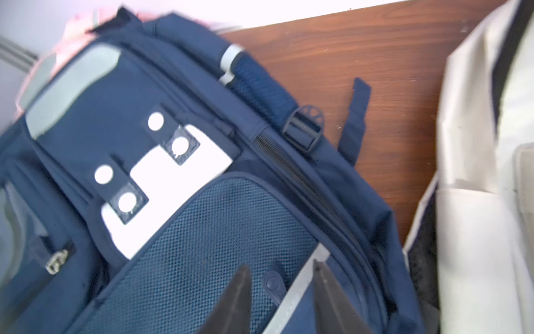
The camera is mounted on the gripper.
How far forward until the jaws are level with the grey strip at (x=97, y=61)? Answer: 161 mm
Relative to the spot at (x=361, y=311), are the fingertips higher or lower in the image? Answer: higher
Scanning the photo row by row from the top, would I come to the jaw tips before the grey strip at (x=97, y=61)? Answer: no
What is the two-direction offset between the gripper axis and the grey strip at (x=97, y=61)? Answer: left by 185 mm; up by 90 mm
